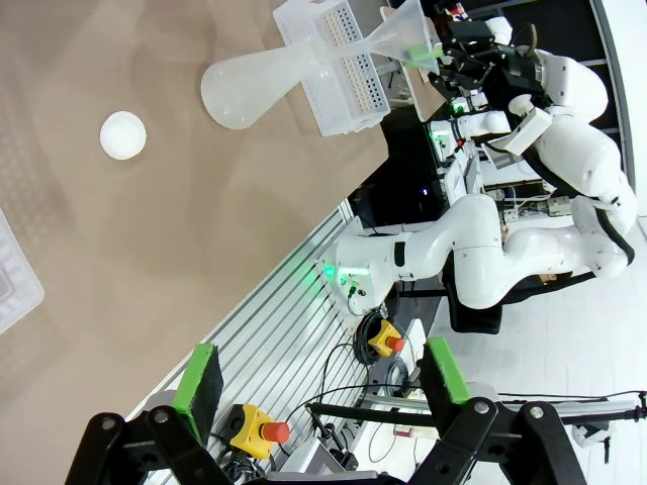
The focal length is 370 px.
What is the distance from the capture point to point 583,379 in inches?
88.54

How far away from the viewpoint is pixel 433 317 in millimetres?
3705

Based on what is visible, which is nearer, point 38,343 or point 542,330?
point 38,343

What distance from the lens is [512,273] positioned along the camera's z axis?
66.8 centimetres

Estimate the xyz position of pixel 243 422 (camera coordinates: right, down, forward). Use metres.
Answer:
(-0.136, 0.301, 0.573)

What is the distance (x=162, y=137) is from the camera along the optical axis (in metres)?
0.392

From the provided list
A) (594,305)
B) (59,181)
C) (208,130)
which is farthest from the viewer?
(594,305)

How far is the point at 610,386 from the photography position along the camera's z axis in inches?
80.65

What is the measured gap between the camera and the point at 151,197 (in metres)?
0.376

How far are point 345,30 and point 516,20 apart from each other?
4.259 meters

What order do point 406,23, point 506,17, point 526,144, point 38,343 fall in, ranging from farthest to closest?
1. point 506,17
2. point 526,144
3. point 406,23
4. point 38,343

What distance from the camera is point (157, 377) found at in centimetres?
35.5

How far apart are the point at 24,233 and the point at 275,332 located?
0.532 metres

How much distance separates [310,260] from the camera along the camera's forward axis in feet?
2.748

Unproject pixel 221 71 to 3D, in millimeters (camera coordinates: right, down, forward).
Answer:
(-129, -228, 423)

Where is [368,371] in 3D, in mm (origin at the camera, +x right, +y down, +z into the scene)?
(132, 351, 1002)

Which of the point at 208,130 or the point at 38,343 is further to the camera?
the point at 208,130

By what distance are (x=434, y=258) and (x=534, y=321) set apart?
2.922 metres

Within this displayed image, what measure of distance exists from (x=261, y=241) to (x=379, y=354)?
25.37 inches

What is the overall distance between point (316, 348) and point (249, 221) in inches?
16.95

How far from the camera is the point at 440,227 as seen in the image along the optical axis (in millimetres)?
765

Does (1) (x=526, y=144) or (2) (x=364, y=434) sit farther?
(2) (x=364, y=434)

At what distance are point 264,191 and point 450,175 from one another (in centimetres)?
151.0
